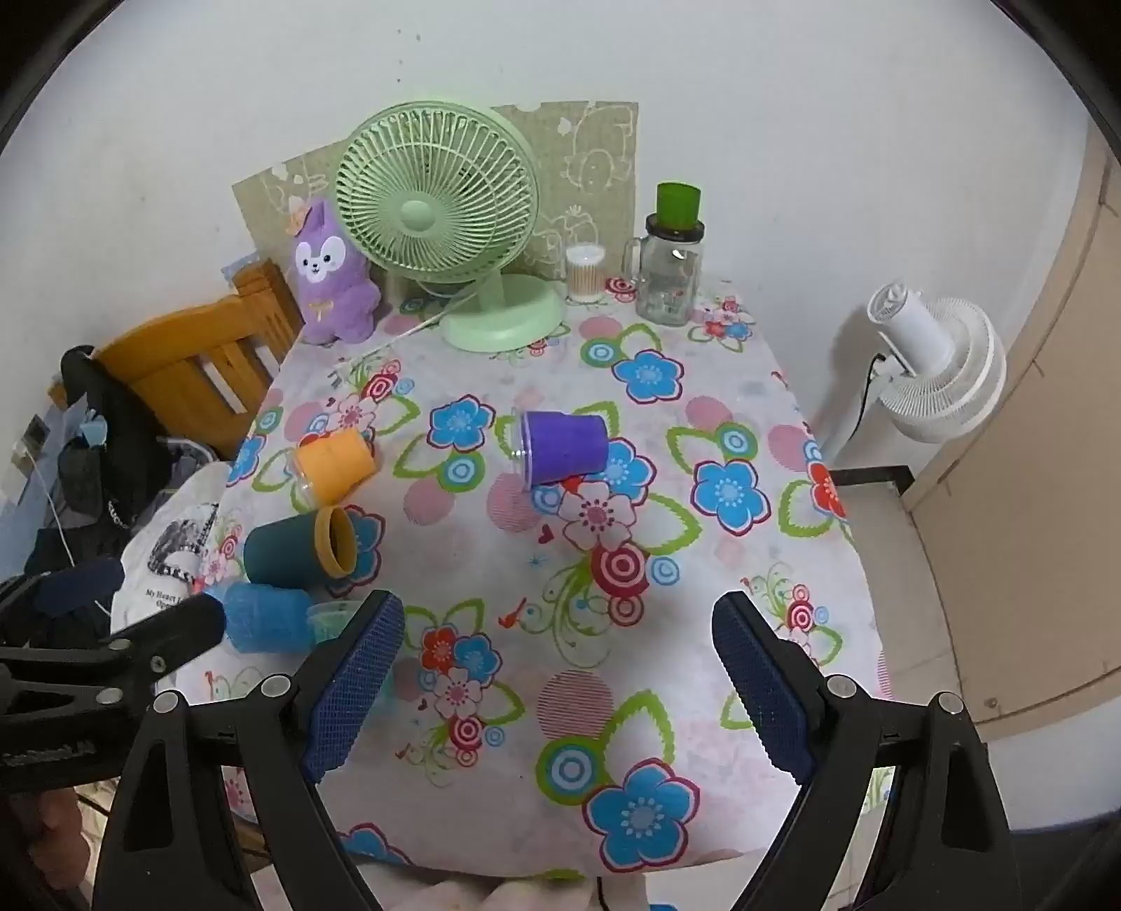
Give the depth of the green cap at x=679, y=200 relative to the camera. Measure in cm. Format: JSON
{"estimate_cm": 40.5}
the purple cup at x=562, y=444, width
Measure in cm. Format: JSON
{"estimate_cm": 7.8}
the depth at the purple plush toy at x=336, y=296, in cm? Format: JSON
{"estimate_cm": 50.8}
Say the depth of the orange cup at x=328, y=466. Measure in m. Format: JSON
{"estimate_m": 0.374}
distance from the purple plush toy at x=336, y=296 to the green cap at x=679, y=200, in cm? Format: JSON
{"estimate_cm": 46.4}
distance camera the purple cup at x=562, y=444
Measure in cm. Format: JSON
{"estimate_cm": 36.6}
